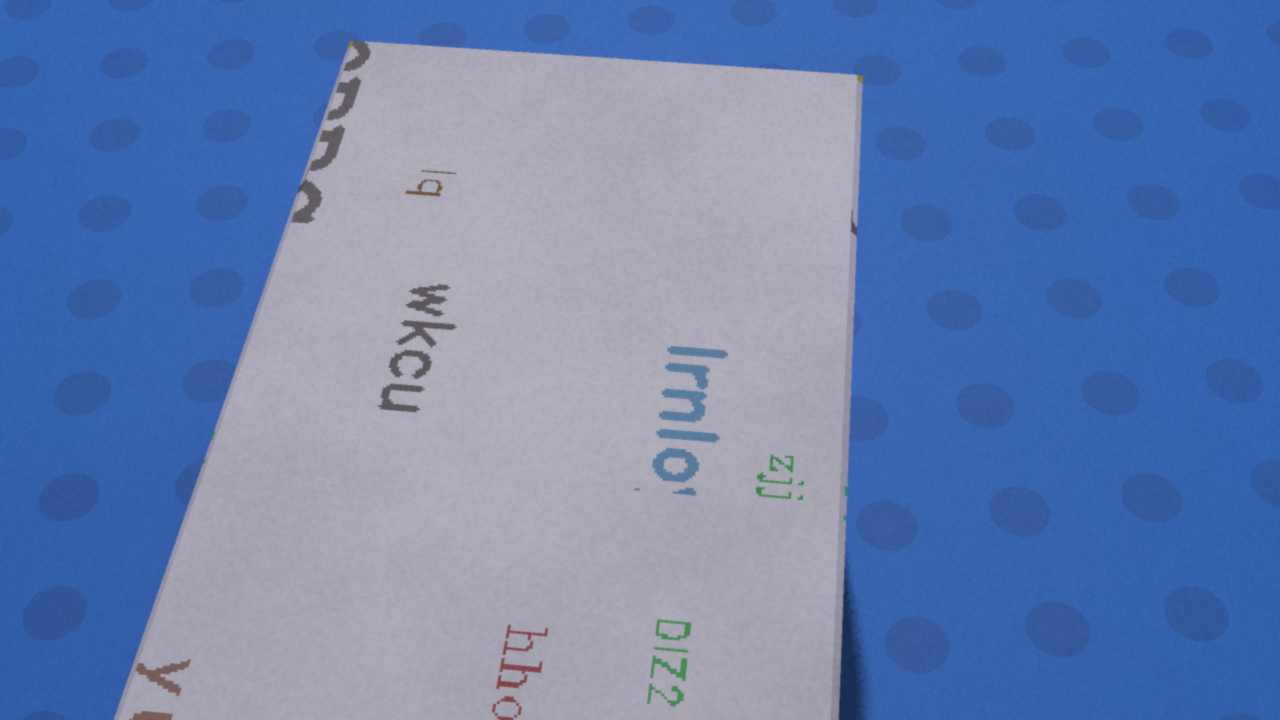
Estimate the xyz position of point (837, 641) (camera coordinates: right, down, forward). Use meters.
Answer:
(0.019, 0.028, 0.160)

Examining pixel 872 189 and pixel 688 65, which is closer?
pixel 688 65

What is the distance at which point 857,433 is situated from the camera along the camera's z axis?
0.264 m

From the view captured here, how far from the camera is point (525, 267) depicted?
0.630 ft

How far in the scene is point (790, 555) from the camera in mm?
166

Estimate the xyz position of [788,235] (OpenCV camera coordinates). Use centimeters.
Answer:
(1.8, -1.5, 19.5)

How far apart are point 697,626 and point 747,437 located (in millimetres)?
24

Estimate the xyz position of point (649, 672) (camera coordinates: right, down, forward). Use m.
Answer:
(0.001, 0.030, 0.158)

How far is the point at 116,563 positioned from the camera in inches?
9.81

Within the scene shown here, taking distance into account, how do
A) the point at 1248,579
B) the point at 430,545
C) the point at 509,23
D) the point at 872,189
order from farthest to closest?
the point at 509,23, the point at 872,189, the point at 1248,579, the point at 430,545

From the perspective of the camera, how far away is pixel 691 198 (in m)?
0.199

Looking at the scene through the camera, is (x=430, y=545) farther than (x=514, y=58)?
No

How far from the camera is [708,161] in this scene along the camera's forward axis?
0.667 feet

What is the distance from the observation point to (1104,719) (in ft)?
0.759

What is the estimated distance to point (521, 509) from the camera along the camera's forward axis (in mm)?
170

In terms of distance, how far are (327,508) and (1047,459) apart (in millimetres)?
133

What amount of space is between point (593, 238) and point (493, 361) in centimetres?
2.2

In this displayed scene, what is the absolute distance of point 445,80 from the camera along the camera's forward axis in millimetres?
213

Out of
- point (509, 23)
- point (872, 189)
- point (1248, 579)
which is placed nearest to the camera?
point (1248, 579)

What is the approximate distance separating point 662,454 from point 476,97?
6.2 cm

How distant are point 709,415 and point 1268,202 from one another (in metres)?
0.163

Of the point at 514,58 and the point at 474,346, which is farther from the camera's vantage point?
the point at 514,58

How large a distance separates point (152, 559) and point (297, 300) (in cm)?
7.9
